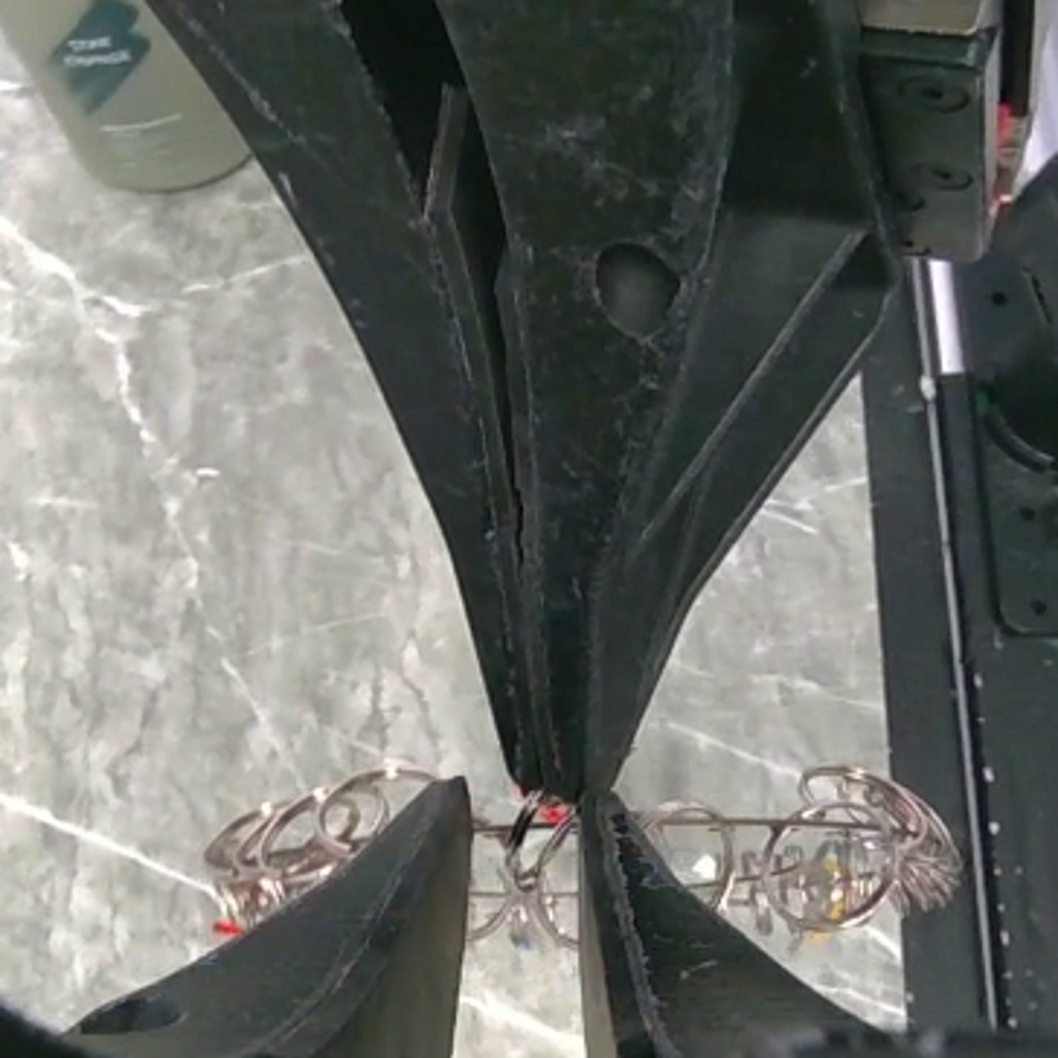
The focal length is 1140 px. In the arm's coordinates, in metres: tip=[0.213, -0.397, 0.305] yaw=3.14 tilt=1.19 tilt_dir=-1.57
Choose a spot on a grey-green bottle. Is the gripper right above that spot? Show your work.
Grey-green bottle: pixel (126, 97)
Going straight down, the gripper lands at: (572, 959)
Offset right in the picture ≈ -0.182 m
Offset up in the picture ≈ 0.333 m
Picture right, in the arm's axes = (cos(yaw), sin(yaw)) = (cos(3.14), sin(3.14)) = (-1.000, 0.002)
Picture up, in the arm's axes = (-sin(yaw), cos(yaw)) = (-0.002, -1.000)
Move = offset right * picture right + offset up * picture up = -0.182 * (-1.000, 0.002) + 0.333 * (-0.002, -1.000) = (0.181, -0.333) m
Goal = tip + move = (0.213, -0.397) + (0.181, -0.333) = (0.394, -0.730) m
Length of the move = sqrt(0.181^2 + (-0.333)^2) = 0.379 m
Lined up (within 0.02 m)? 0.379 >= 0.02, so no
